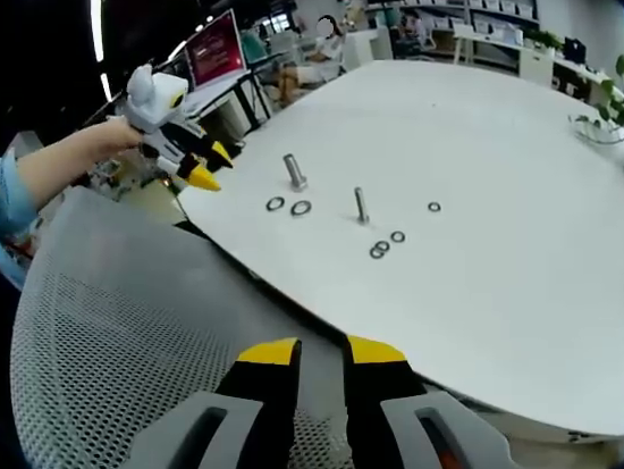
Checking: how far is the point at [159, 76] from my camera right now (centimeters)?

20.5 cm

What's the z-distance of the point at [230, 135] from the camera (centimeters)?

224.3 cm

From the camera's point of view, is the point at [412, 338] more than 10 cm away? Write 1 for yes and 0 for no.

1

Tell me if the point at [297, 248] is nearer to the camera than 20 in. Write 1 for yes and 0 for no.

1

